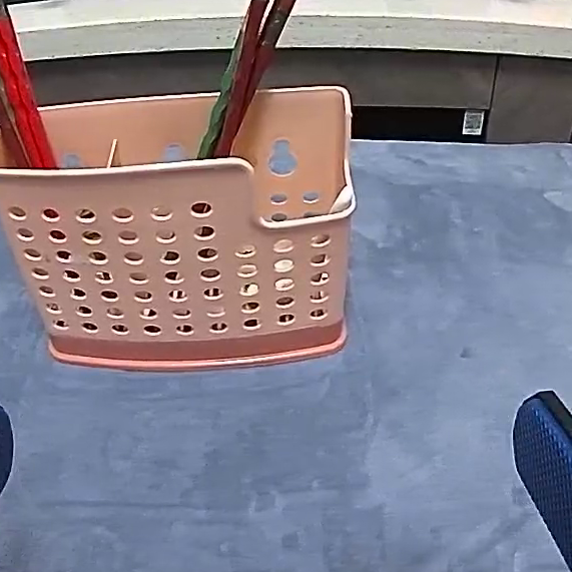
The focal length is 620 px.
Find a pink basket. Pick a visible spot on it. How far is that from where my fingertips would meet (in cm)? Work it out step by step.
Where the fingertips would meet: at (269, 403), depth ~ 12.9 cm
Pink basket: at (150, 256), depth ~ 30.8 cm
Forward = object depth - fingertip depth = 30.8 - 12.9 = 17.9 cm
Right of the fingertips ~ -5.8 cm
Down from the fingertips ~ -2.4 cm
Total distance = sqrt(forward**2 + right**2 + down**2) = sqrt(17.9**2 + (-5.8)**2 + (-2.4)**2) = 19.0 cm
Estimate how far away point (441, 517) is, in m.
0.284
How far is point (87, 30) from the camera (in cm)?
65.9
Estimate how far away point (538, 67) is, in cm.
66.7
